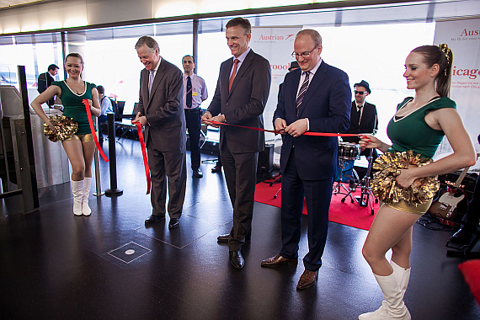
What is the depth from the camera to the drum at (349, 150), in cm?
433.6
